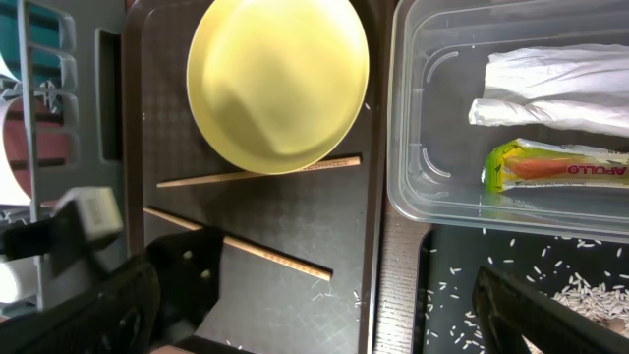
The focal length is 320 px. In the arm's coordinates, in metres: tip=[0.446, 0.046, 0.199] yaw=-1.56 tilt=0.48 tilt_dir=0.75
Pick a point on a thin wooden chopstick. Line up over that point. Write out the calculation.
Thin wooden chopstick: pixel (241, 245)
Spot straight below the gripper: (387, 197)
Offset right in the picture ≈ -0.154 m
Offset up in the picture ≈ -0.061 m
Picture right, in the arm's axes = (cos(yaw), sin(yaw)) = (cos(-1.56), sin(-1.56)) = (0.011, -1.000)
Picture up, in the arm's axes = (-sin(yaw), cos(yaw)) = (1.000, 0.011)
Move = offset right × picture right + offset up × picture up = -0.154 × (0.011, -1.000) + (-0.061) × (1.000, 0.011) = (-0.063, 0.153) m
New position = tip + move = (0.446, 0.046) + (-0.063, 0.153) = (0.383, 0.199) m
Length of the move = √((-0.063)² + 0.153²) = 0.165 m
Lined up to begin with (within 0.02 m)? 0.165 ≥ 0.02, so no
